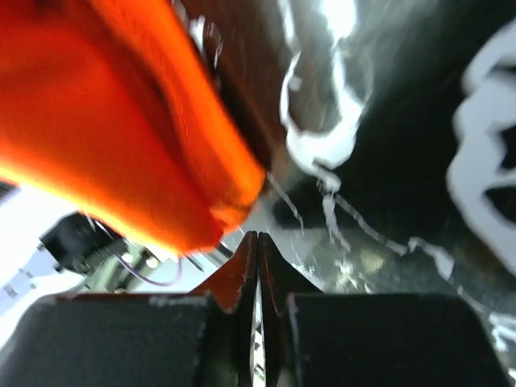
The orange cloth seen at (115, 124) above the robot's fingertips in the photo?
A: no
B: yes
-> B
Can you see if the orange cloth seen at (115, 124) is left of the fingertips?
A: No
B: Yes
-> B
